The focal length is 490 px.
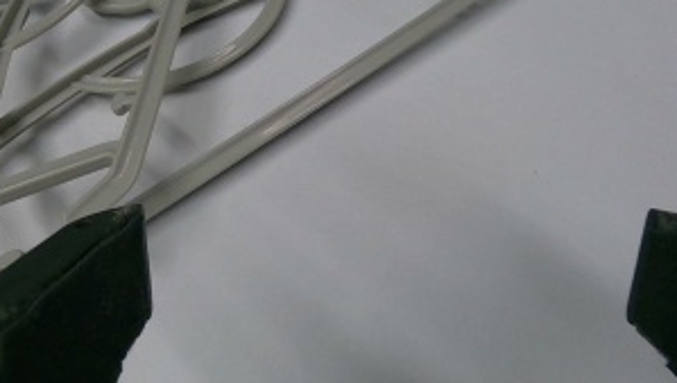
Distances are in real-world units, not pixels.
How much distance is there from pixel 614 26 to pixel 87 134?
253mm

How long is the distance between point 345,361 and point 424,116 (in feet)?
0.353

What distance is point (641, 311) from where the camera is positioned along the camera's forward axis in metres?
0.086

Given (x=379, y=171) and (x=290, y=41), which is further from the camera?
(x=290, y=41)

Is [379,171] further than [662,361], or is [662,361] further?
[379,171]

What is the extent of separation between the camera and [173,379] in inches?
6.26

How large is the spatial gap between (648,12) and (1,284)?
27.8cm

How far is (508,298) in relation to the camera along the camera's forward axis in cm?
16.4

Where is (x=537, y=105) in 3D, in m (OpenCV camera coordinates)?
(0.085, -0.037, 0.210)

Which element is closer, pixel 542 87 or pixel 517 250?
pixel 517 250

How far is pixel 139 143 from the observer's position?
195 millimetres

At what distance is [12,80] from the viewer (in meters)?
0.251

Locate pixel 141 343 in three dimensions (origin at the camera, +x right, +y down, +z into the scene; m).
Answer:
(-0.067, 0.051, 0.167)

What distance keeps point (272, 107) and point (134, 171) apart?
6.7cm

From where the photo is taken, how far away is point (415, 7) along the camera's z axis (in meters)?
0.252

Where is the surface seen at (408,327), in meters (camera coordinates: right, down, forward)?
(0.023, 0.044, 0.162)

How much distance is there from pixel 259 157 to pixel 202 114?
40 mm

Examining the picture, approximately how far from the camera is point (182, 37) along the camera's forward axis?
0.256 metres

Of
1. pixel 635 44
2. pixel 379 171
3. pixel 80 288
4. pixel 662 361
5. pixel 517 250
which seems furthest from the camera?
pixel 635 44

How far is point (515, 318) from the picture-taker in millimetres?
160

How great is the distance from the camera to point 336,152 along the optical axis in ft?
0.672

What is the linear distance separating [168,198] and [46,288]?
0.451 ft

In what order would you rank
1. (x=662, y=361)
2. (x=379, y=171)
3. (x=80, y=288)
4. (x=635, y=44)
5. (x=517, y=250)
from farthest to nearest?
(x=635, y=44)
(x=379, y=171)
(x=517, y=250)
(x=662, y=361)
(x=80, y=288)
